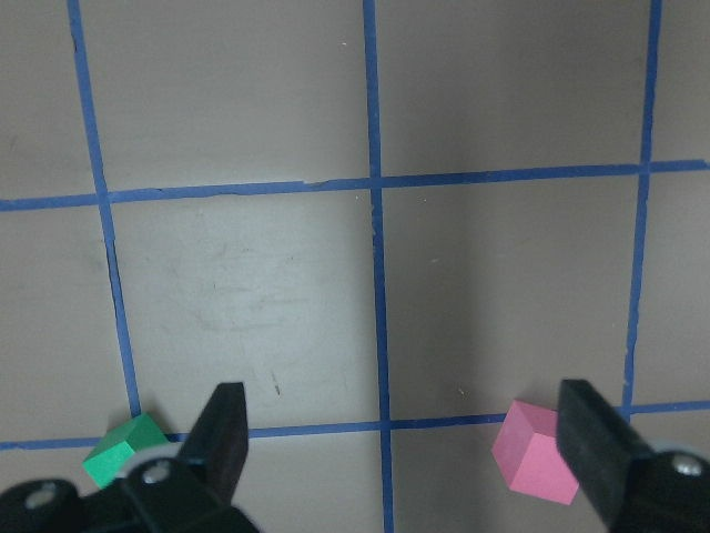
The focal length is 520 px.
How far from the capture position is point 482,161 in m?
0.457

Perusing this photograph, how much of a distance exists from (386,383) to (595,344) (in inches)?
8.03

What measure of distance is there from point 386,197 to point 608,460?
36.5cm

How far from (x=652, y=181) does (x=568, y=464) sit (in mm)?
407

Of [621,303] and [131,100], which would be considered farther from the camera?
[621,303]

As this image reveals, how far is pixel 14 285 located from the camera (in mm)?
470

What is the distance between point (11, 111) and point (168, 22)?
154mm

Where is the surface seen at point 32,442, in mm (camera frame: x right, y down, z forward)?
(-324, 174, 506)

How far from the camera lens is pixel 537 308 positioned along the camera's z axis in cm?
48.9

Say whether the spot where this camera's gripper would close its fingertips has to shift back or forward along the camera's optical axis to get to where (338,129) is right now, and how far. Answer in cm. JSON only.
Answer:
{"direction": "forward", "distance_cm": 28.8}

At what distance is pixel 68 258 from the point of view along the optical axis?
466 millimetres

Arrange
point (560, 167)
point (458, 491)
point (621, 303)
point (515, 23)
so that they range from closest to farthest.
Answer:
1. point (515, 23)
2. point (560, 167)
3. point (621, 303)
4. point (458, 491)

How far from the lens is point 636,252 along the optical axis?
1.572 feet

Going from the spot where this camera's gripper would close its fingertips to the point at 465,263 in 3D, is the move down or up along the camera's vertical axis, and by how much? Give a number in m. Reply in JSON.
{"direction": "up", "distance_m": 0.040}

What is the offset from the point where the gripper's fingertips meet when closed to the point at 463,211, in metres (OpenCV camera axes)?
(0.078, -0.087, 0.307)

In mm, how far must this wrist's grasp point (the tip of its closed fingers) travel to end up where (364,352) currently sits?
338

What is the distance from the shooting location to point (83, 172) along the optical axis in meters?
0.450

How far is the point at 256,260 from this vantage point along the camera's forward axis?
0.471 m

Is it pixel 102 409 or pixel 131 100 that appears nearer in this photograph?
pixel 131 100

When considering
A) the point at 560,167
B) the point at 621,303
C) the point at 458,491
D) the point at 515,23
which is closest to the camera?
the point at 515,23

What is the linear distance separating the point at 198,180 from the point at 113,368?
0.650 feet

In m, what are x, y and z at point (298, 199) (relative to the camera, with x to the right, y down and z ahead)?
(-0.057, -0.058, 0.460)

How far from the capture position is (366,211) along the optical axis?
46.4 cm

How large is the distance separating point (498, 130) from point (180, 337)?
1.130 feet

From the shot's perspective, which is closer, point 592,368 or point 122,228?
point 122,228

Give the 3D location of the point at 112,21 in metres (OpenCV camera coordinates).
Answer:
(-0.206, -0.199, 0.423)

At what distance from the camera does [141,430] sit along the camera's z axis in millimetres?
483
